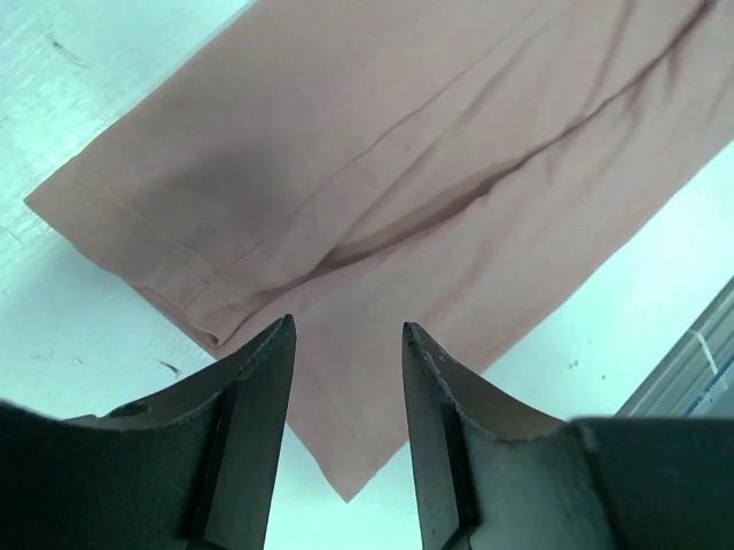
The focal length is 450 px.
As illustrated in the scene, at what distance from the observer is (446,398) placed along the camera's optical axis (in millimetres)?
85

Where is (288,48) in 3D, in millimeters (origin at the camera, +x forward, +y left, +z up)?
(205, 35, 106)

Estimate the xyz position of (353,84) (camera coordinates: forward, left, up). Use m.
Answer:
(0.221, 0.006, 0.096)

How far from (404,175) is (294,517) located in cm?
21.7

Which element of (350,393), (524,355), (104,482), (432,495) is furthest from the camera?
(524,355)

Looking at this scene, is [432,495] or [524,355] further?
[524,355]

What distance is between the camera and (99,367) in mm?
210

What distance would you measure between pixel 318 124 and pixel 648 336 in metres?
0.323

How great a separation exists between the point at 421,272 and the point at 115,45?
18.3 cm

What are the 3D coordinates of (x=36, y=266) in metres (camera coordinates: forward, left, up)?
(0.189, 0.140, 0.005)

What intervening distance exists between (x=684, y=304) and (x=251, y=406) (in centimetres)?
40.7

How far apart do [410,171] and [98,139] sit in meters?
0.149

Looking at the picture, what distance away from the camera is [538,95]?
0.265m

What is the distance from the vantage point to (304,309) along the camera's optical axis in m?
0.243

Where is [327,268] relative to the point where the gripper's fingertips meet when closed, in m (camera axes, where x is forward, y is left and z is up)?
(0.093, 0.014, 0.023)

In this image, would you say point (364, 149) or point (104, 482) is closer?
point (104, 482)

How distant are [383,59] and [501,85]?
2.93 inches

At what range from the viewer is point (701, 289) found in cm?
38.1

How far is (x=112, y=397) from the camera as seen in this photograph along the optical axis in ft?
0.708

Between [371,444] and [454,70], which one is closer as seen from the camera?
[454,70]

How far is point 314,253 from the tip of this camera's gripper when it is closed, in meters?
0.095

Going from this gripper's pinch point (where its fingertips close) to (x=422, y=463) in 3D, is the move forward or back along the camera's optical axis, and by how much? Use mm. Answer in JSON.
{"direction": "back", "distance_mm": 50}

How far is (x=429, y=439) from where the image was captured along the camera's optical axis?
8.9 centimetres

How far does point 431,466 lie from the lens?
8.5 centimetres

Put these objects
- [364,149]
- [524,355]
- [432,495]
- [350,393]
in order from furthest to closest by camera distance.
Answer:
1. [524,355]
2. [350,393]
3. [364,149]
4. [432,495]

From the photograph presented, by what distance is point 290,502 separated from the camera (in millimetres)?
273

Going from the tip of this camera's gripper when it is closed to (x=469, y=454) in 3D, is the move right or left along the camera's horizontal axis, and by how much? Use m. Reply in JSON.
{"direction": "right", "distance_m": 0.019}
